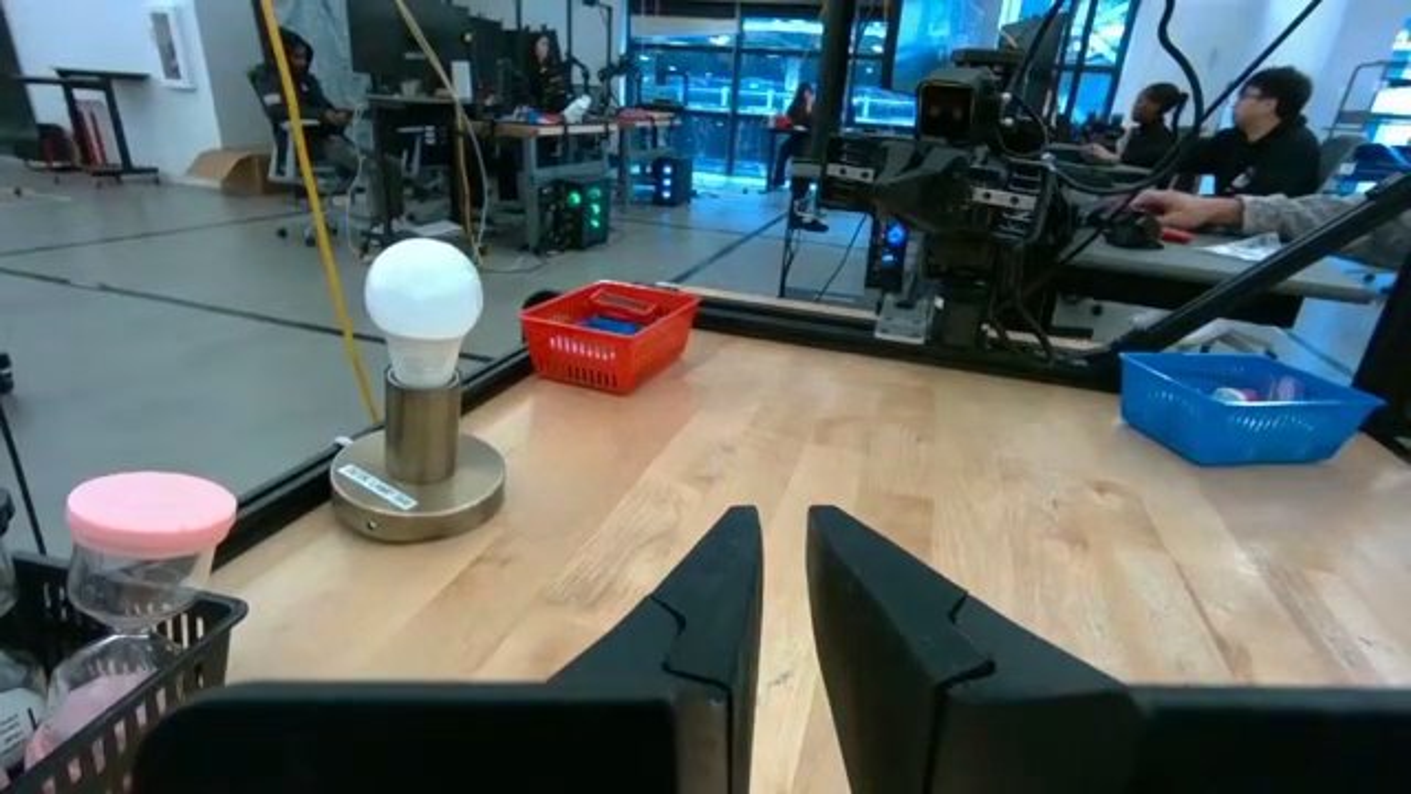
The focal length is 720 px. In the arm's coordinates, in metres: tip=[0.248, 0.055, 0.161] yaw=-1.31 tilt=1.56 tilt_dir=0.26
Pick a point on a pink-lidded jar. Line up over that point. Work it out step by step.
Pink-lidded jar: at (148, 517)
Going straight down, the gripper lands: below the image
Gap right in the image ~ -0.182 m
Gap up in the image ~ 0.095 m
Image right, in the arm's axes = (cos(yaw), sin(yaw)) = (cos(-1.31), sin(-1.31)) = (0.258, -0.966)
Image up, in the arm's axes = (-sin(yaw), cos(yaw)) = (0.966, 0.258)
Move = gap right * image right + gap up * image up = -0.182 * (0.258, -0.966) + 0.095 * (0.966, 0.258) = (0.045, 0.200) m
Goal = tip + move = (0.248, 0.055) + (0.045, 0.200) = (0.293, 0.255) m
Length of the move = sqrt(0.045**2 + 0.200**2) = 0.205 m
Already lined up (within 0.02 m)? 0.205 >= 0.02, so no
